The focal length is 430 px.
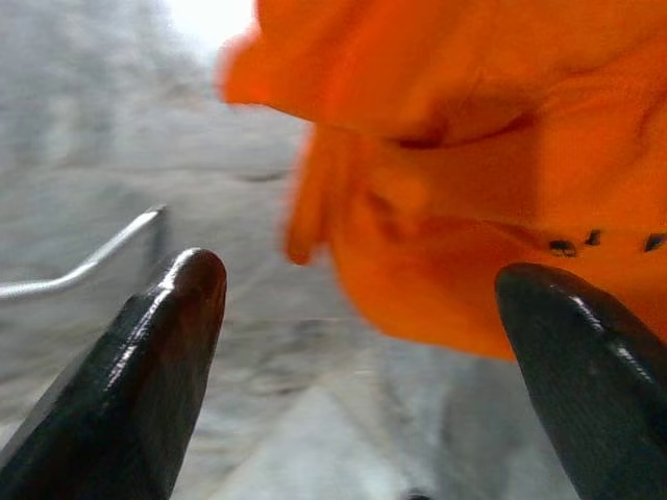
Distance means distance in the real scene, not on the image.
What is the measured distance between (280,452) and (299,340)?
170 millimetres

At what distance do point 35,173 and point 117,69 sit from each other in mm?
292

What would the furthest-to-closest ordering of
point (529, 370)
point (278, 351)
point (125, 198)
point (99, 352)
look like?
point (125, 198), point (278, 351), point (529, 370), point (99, 352)

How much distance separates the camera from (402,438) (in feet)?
2.097

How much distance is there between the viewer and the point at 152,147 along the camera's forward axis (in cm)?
86.3

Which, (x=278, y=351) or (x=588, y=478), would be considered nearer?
(x=588, y=478)

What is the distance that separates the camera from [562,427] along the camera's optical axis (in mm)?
75

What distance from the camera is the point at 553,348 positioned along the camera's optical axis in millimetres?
78

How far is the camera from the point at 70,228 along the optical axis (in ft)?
2.629

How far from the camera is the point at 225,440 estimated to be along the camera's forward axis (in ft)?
2.062

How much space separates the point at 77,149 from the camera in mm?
858

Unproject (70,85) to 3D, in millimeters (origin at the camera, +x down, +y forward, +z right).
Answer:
(-363, 912, -583)

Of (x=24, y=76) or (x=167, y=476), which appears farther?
(x=24, y=76)

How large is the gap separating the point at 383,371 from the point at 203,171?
1.708ft

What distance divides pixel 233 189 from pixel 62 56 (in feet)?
1.756

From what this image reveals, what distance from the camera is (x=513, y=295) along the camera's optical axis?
94 mm

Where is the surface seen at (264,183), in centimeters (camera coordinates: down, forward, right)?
(-13.5, 84.1, -14.6)

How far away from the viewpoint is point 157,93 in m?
0.914

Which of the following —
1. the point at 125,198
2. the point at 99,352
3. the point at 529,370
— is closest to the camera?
the point at 99,352

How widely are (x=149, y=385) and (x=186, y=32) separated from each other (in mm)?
1124

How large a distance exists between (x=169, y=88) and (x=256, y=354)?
62.5cm

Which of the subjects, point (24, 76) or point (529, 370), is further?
point (24, 76)

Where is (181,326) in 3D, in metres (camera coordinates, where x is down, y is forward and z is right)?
(0.013, 0.072, -0.027)
